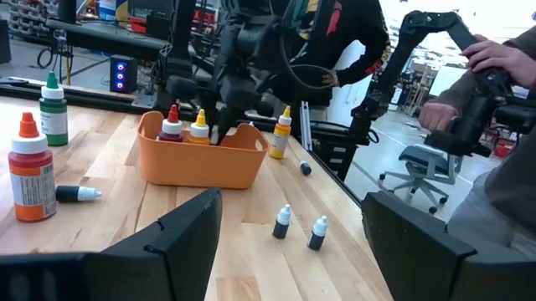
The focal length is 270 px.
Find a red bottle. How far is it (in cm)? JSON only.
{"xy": [30, 155], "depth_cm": 28.3}
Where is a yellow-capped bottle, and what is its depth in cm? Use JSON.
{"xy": [281, 132], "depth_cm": 63.4}
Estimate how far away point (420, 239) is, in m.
0.072
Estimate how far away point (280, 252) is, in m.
0.368
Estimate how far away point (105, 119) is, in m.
0.593
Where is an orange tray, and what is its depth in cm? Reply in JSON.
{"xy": [179, 164], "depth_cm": 41.6}
